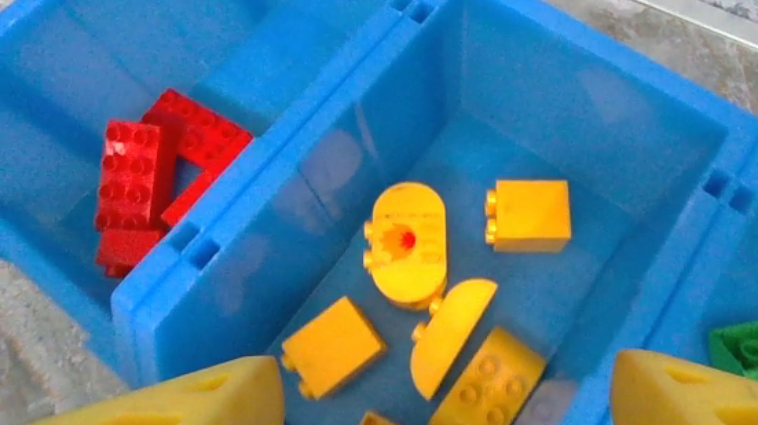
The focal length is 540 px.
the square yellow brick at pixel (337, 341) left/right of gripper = Left
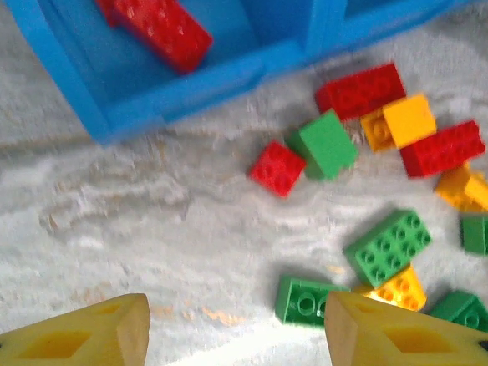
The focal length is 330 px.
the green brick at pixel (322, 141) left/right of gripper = Right
